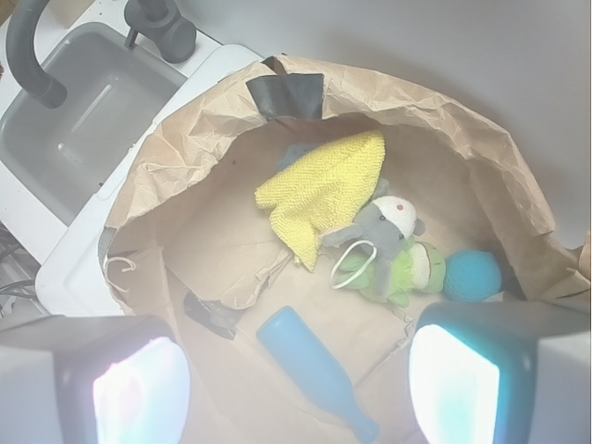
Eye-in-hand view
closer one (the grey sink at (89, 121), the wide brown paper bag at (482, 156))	wide brown paper bag
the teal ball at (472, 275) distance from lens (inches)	8
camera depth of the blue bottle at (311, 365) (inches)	8
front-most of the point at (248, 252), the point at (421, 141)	point at (421, 141)
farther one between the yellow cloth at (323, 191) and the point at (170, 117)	yellow cloth at (323, 191)
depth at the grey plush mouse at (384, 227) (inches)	8
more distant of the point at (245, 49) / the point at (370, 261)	point at (245, 49)
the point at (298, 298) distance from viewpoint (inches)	9
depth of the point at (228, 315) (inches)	9
